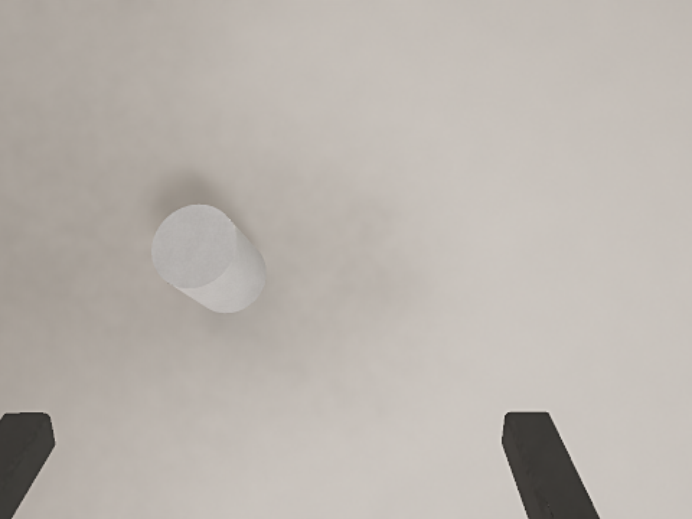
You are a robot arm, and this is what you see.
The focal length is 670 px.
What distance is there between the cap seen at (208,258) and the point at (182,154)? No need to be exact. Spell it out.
Sixty-three millimetres

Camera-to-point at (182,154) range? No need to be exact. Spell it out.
Two hundred thirty-seven millimetres

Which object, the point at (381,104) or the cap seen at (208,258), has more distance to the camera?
The point at (381,104)

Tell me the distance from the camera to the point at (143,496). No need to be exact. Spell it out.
Two hundred four millimetres

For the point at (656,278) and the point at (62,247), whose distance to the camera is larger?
The point at (62,247)

